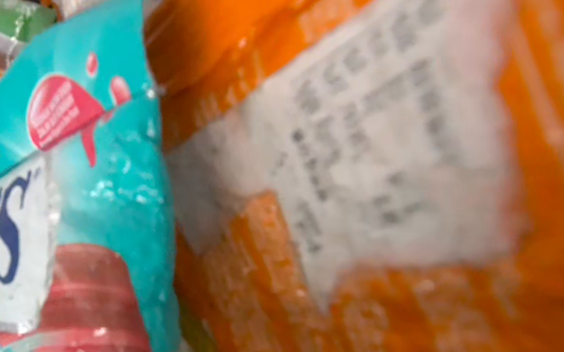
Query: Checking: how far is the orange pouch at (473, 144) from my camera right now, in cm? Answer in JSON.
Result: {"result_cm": 5.5}
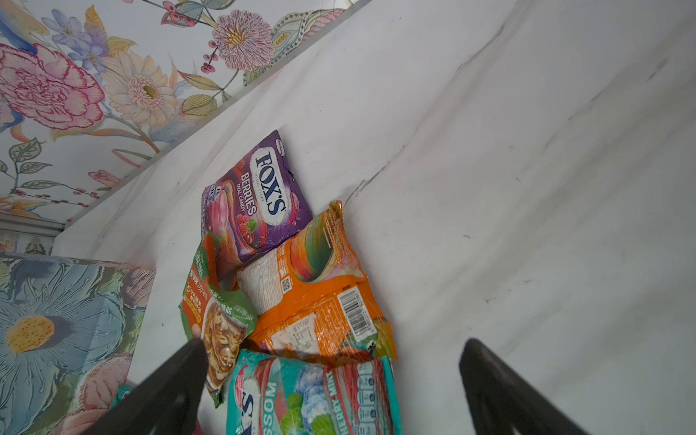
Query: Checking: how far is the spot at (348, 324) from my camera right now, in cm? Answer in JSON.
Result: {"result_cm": 21.6}
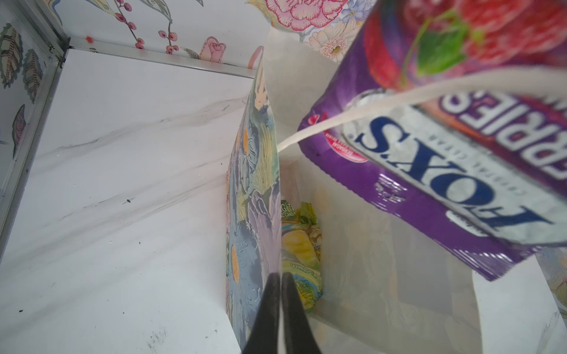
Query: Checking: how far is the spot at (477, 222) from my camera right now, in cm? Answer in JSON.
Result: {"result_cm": 8.6}
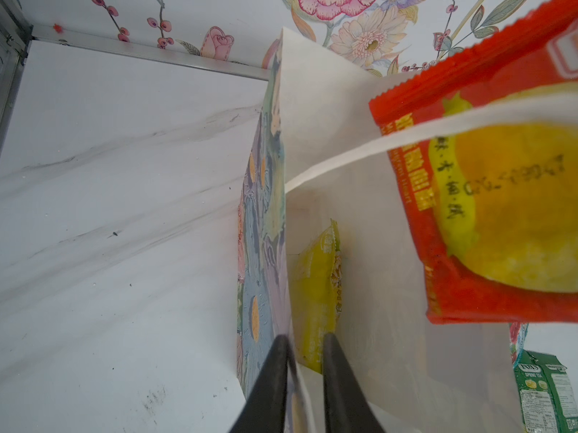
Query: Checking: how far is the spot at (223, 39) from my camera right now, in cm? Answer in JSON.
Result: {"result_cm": 41.8}
